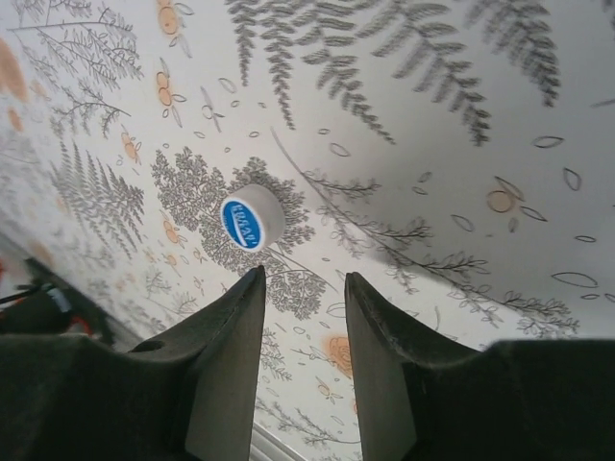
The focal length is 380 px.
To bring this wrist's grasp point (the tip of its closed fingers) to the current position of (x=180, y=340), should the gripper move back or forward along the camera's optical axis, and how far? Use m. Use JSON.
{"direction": "back", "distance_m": 0.071}

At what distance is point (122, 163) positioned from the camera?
0.820 feet

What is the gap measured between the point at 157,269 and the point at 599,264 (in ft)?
0.895

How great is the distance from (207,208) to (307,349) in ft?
0.322

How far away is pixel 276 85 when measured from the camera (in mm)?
147

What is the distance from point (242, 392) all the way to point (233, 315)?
0.066ft

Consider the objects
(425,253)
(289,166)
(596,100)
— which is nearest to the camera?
(596,100)

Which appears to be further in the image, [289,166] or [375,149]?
[289,166]

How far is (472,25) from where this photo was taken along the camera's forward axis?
0.100m

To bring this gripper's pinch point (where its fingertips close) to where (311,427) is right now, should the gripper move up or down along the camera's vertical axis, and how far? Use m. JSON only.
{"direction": "down", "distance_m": 0.116}

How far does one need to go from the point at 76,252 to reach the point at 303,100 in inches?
14.08

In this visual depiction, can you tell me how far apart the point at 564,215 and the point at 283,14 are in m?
0.111

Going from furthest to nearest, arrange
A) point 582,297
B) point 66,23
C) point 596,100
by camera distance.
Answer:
point 66,23 → point 582,297 → point 596,100

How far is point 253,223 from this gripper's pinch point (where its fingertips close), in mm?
38

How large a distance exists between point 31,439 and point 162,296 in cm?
29.7

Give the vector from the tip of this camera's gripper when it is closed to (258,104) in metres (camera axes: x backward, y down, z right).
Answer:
(-0.008, -0.071, -0.019)

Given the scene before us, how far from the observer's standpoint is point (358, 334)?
103mm

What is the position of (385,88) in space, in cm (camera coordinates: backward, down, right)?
(-12.2, -4.5, 2.5)

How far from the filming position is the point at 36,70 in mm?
265

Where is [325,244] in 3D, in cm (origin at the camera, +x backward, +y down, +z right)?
(-17.0, 0.7, 0.7)

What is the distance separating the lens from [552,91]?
0.316 ft

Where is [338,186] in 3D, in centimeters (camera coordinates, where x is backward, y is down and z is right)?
(-15.1, -1.7, 1.2)

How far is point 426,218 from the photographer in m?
0.134

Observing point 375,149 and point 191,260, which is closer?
point 375,149

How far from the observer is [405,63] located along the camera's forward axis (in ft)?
0.377

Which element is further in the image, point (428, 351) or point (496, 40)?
point (496, 40)

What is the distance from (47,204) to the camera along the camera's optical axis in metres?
0.382
